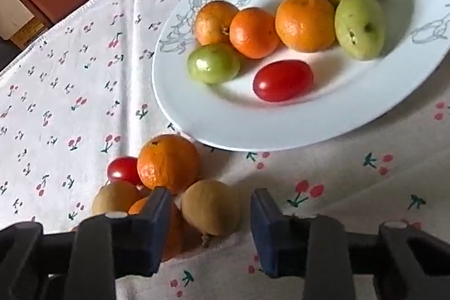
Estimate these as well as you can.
(1) Could you tell me the width of the red tomato @ <280, 81>? In millimeters, please.
Solution: 21
(2) I'd like the distance from the camera to the red tomato @ <280, 81>. In millimeters, please.
Solution: 205
(3) How long do you think the red tomato @ <280, 81> is? In millimeters, please.
Solution: 32
